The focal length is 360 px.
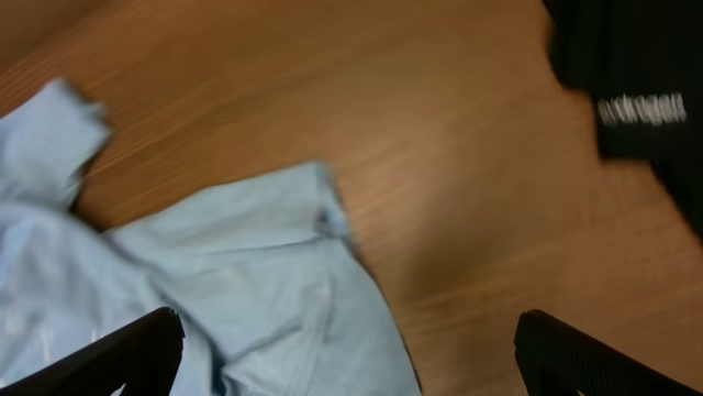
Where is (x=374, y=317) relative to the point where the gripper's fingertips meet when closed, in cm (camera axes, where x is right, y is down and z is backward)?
(2.1, 6.2, -19.0)

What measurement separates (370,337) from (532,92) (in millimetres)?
229

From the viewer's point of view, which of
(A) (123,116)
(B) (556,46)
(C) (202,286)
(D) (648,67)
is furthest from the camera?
(A) (123,116)

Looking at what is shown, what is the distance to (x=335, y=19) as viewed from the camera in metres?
0.31

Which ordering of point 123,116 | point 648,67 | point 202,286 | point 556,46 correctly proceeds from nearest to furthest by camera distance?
point 648,67
point 556,46
point 202,286
point 123,116

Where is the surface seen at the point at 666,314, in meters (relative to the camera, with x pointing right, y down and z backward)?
(0.224, 0.083, -0.248)

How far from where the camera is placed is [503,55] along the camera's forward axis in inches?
11.07

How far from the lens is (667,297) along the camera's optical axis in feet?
0.82

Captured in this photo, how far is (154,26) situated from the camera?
34.5 centimetres

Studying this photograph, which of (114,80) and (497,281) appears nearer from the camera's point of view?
(497,281)

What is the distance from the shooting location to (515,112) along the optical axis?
0.906 feet

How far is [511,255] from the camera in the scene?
0.27 metres

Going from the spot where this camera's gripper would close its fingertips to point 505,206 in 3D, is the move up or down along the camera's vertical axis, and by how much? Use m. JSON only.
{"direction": "up", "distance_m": 0.027}

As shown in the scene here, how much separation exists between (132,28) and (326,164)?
0.804 ft

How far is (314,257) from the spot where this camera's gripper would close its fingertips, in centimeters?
19.2

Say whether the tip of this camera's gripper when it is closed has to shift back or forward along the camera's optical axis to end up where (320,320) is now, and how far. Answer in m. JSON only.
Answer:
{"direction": "forward", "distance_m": 0.185}

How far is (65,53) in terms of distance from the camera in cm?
36.2

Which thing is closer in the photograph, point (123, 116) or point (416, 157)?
point (416, 157)

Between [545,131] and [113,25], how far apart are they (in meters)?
0.41

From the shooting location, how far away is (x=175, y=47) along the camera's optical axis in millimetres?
338

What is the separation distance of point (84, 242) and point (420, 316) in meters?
0.29

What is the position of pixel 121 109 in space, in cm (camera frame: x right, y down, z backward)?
(-22.1, -8.5, -34.4)

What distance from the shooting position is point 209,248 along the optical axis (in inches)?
11.57

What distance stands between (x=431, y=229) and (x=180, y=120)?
247 millimetres

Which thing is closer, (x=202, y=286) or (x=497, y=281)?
(x=497, y=281)

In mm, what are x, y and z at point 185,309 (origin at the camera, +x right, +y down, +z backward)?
(-138, 96, -300)

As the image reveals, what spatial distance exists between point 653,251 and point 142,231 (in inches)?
15.91
